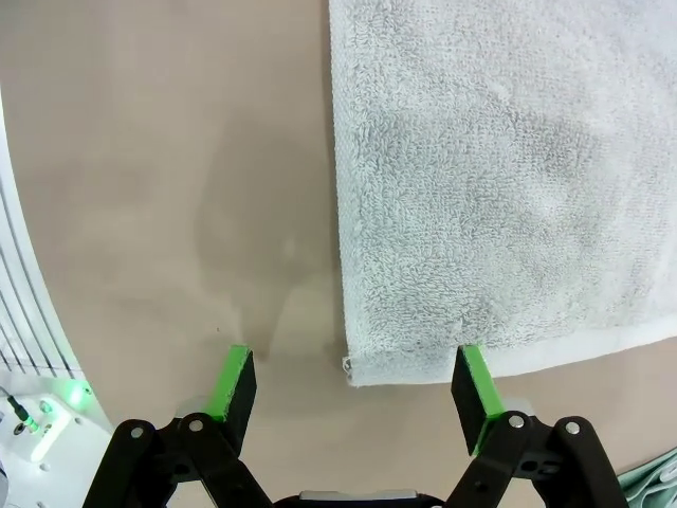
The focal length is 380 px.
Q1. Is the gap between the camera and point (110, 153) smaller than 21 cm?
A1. yes

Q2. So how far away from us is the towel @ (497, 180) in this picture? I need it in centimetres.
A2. 12.6 cm

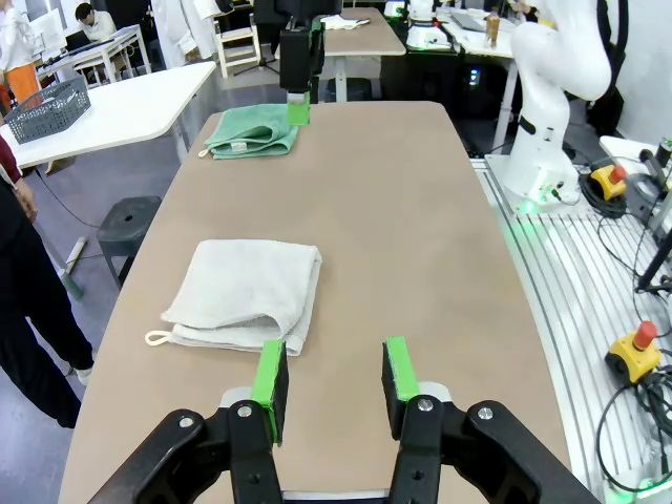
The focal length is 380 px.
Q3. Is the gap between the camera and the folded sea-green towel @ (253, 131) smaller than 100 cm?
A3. yes

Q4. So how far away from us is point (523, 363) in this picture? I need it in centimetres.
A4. 41.7 cm

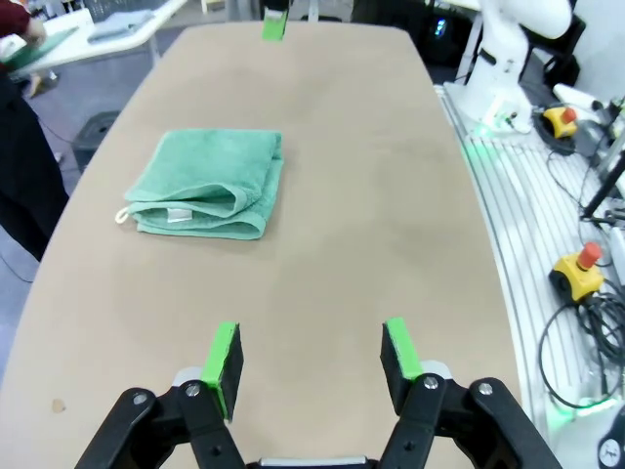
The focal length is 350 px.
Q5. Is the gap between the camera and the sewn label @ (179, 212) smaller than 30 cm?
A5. no

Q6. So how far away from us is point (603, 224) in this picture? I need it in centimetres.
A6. 63.0 cm

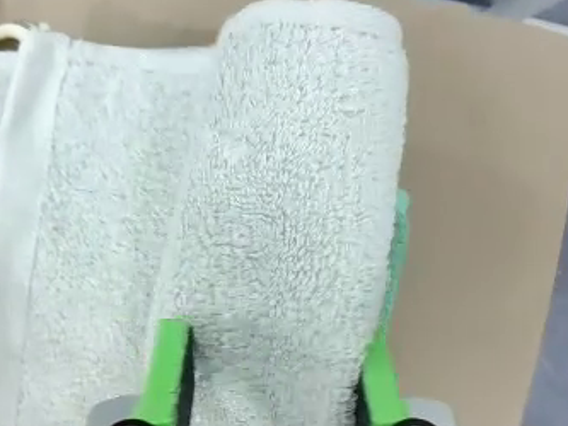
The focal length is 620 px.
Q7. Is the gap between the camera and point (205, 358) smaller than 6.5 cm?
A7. no

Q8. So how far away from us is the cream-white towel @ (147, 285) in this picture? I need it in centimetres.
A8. 16.0 cm

